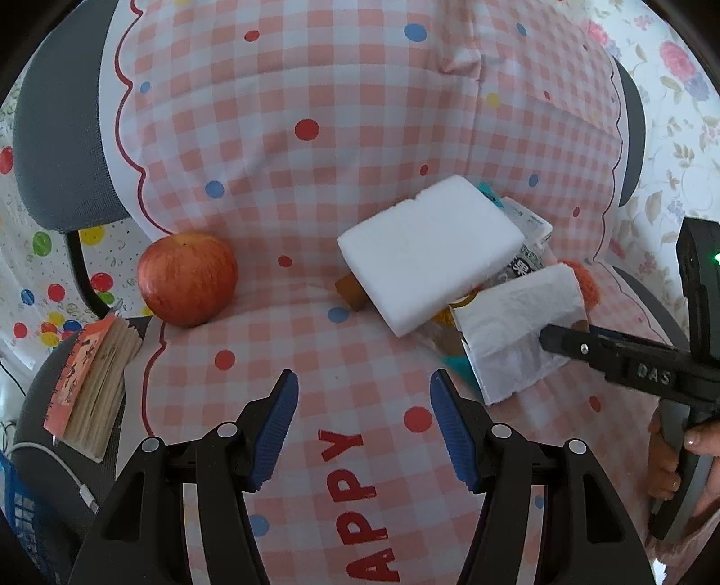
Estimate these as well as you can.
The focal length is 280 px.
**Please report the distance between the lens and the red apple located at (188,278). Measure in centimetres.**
16.0 centimetres

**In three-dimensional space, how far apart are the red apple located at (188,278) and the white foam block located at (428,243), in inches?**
6.2 inches

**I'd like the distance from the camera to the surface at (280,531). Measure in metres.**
0.096 metres

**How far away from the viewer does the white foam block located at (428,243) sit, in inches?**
6.2 inches

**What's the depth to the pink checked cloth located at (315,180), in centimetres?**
17.6 centimetres

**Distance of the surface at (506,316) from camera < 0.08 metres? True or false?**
False

